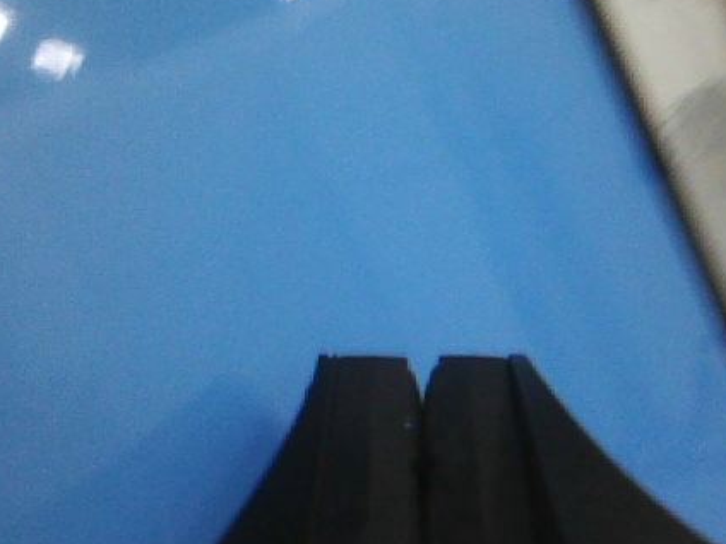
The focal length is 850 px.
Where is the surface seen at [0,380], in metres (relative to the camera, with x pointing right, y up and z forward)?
(-0.053, -0.016, 0.132)

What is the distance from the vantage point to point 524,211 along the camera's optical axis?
0.230m

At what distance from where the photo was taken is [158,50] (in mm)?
155

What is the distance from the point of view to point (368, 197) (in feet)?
0.622

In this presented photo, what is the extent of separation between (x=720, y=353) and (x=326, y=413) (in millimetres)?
230

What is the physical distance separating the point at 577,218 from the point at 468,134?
2.02 inches

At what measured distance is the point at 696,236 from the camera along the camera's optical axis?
29.4 centimetres

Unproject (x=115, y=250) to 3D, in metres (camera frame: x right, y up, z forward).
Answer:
(-0.041, 0.004, 0.145)

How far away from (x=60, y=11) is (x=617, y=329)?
0.580ft

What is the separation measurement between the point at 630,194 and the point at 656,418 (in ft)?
0.232

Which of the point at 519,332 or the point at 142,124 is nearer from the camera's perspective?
the point at 142,124

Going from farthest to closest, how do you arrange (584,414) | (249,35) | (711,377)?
1. (711,377)
2. (584,414)
3. (249,35)

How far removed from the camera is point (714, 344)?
0.288 m

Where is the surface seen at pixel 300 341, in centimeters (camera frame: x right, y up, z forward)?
(-1.2, -1.3, 17.0)

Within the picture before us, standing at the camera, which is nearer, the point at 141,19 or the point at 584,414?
the point at 141,19

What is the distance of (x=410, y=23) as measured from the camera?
8.13 inches

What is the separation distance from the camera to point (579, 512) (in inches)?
3.01

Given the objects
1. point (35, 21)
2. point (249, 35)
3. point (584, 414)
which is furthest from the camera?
point (584, 414)

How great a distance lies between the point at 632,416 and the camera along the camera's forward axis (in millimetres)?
248

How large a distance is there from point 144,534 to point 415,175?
0.099 m

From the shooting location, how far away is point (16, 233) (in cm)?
13.5

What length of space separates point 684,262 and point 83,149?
0.212 m

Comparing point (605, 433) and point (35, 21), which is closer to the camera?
point (35, 21)
